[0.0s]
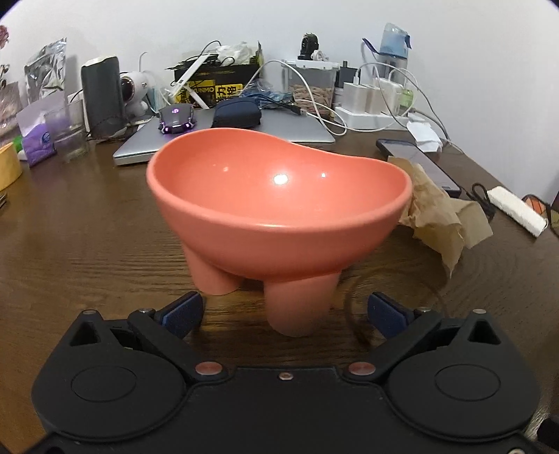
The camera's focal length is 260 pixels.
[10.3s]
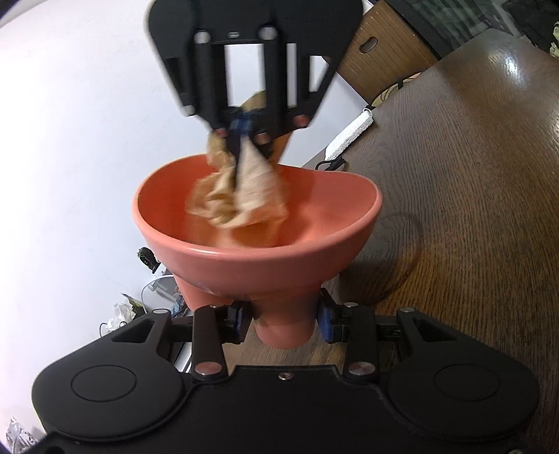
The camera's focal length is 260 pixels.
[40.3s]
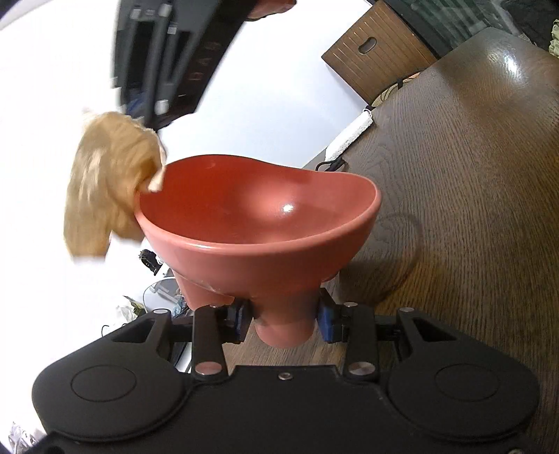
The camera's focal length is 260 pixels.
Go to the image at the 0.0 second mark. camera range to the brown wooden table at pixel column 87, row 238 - 19.4 cm
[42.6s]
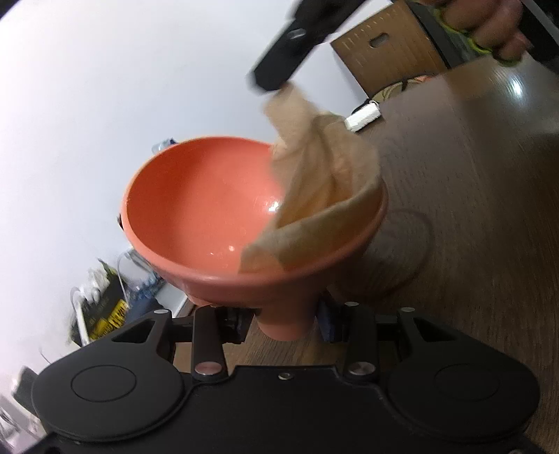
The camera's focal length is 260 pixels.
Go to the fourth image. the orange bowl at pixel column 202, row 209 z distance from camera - 18.0 cm
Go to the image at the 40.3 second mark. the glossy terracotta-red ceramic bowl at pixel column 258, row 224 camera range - 20.3 cm
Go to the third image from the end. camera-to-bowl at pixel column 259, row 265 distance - 9.1 cm
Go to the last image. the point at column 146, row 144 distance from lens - 66.1 cm
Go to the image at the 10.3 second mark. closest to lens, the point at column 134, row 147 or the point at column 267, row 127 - the point at column 267, row 127
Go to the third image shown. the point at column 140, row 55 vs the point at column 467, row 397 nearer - the point at column 467, row 397
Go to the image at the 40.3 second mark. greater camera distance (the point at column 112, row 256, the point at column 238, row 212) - the point at column 112, row 256
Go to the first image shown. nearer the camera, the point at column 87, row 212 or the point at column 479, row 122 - the point at column 87, row 212
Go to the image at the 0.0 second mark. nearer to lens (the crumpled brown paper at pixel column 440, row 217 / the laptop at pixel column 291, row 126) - the crumpled brown paper
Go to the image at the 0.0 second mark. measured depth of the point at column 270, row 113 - 45.3 cm
